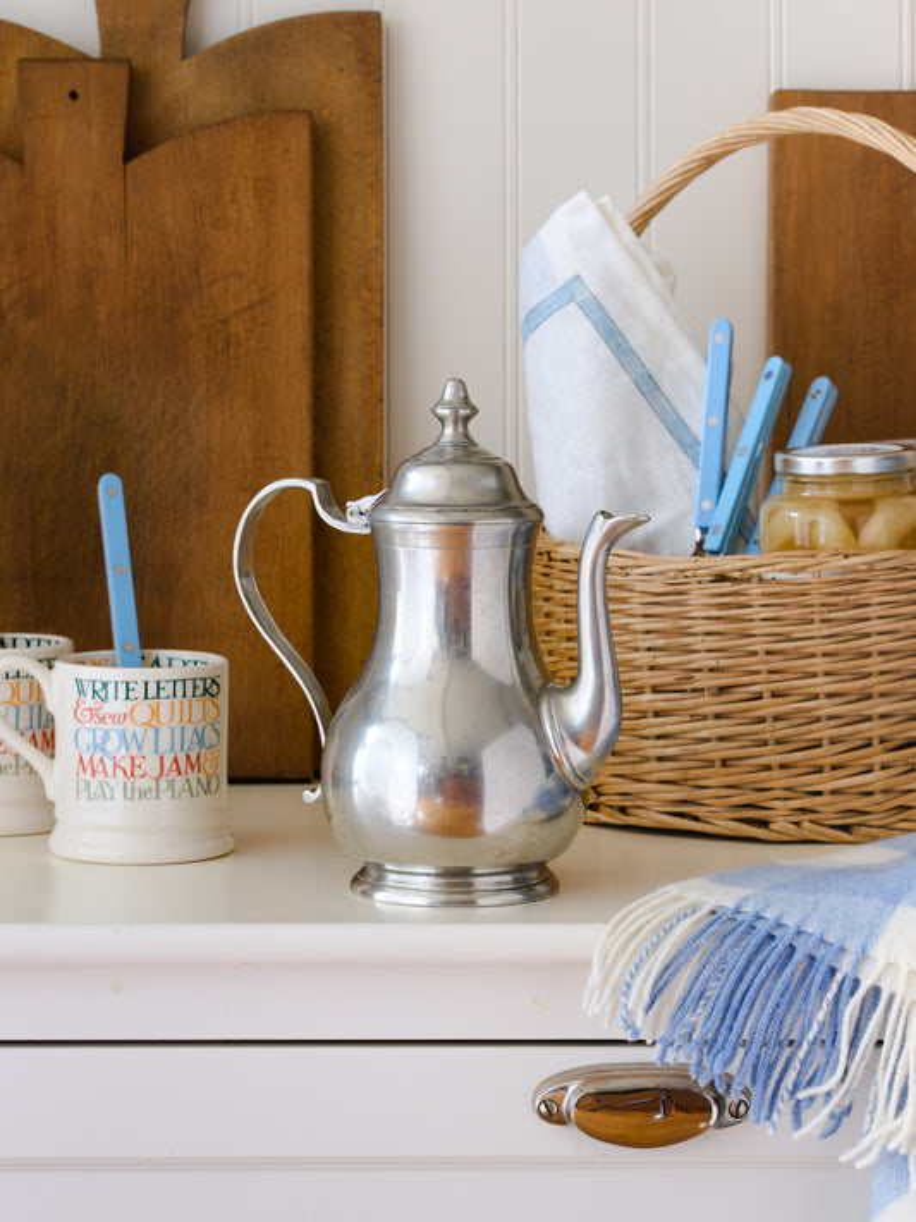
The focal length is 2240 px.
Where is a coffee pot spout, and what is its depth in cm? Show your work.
Location: (597, 676)
Edge pixels: (573, 786), (607, 514)
Apparent span = √((607 - 573)² + (786 - 514)²) = 274 px
Physical span ≈ 11.7 cm
Distance = focal length · physical span / apparent span = 2240 · 11.7 / 274 = 95.6 cm
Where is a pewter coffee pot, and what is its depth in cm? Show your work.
Location: (458, 683)
Edge pixels: (447, 384), (473, 904)
Apparent span = √((473 - 447)² + (904 - 384)²) = 521 px
Physical span ≈ 22.2 cm
Distance = focal length · physical span / apparent span = 2240 · 22.2 / 521 = 95.4 cm
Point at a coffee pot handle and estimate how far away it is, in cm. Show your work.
Location: (253, 595)
Edge pixels: (294, 478), (322, 743)
Apparent span = √((322 - 294)² + (743 - 478)²) = 266 px
Physical span ≈ 12.0 cm
Distance = focal length · physical span / apparent span = 2240 · 12.0 / 266 = 101.1 cm
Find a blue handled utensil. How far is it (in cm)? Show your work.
Location: (714, 427)
Edge pixels: (702, 554), (724, 318)
Apparent span = √((724 - 702)² + (554 - 318)²) = 237 px
Physical span ≈ 11.4 cm
Distance = focal length · physical span / apparent span = 2240 · 11.4 / 237 = 107.7 cm
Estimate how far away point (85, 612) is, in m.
1.241
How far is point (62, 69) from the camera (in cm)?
121.7
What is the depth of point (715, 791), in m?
1.059
